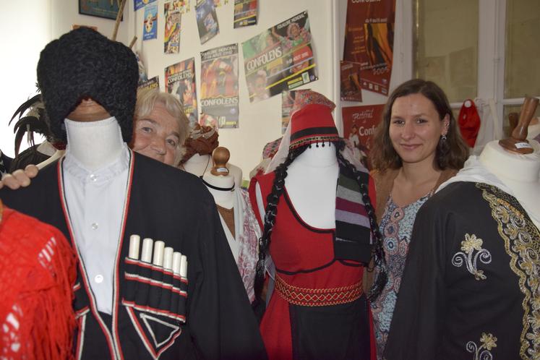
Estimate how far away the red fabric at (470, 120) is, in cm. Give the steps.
Edges: (463, 102), (474, 145)
Physical size ≈ 30.1 cm
Size in pixels = √((474 − 463)² + (145 − 102)²) = 44 px
Focal length ≈ 430 px
Depth = focal length × physical size / size in pixels = 430 × 30.1 / 44 = 294.2 cm
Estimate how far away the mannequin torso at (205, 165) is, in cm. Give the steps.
Edges: (180, 166), (242, 182)
Physical size ≈ 39.9 cm
Size in pixels = √((242 − 180)² + (182 − 166)²) = 64 px
Depth = focal length × physical size / size in pixels = 430 × 39.9 / 64 = 268.1 cm
